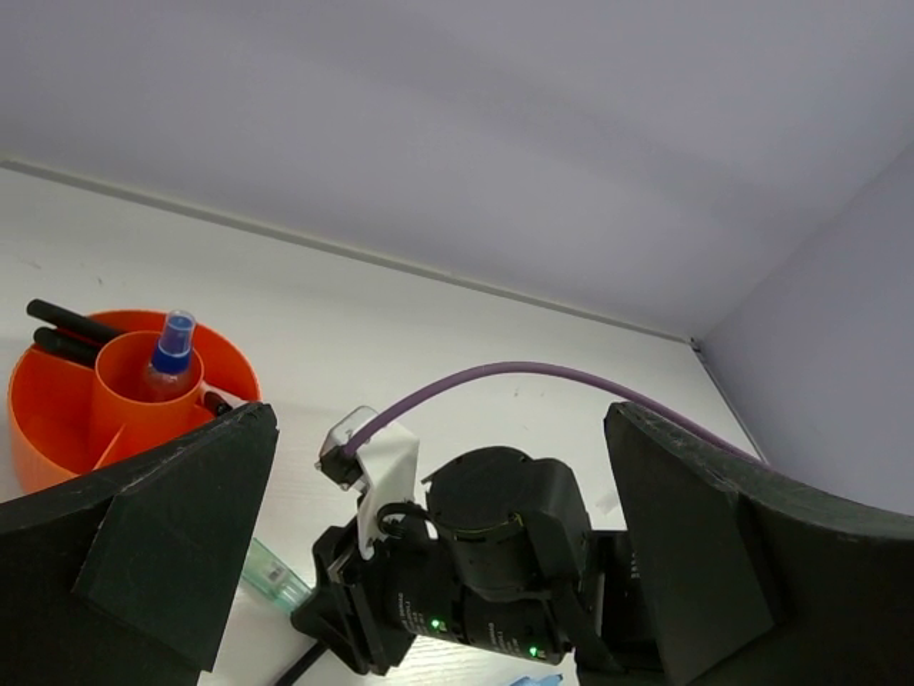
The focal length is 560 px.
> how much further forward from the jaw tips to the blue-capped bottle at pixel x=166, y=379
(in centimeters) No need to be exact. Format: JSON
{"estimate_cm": 13}
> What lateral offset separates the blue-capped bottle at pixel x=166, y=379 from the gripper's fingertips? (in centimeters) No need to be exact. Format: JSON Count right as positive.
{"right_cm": -18}
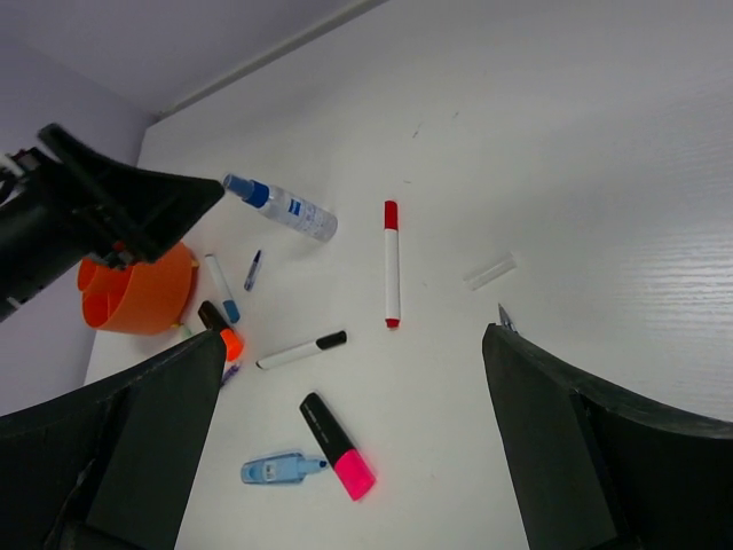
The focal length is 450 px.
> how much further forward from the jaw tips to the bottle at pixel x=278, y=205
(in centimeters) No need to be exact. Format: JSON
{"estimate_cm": 24}
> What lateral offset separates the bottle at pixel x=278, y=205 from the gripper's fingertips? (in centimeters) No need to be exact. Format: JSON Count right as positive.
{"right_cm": -8}
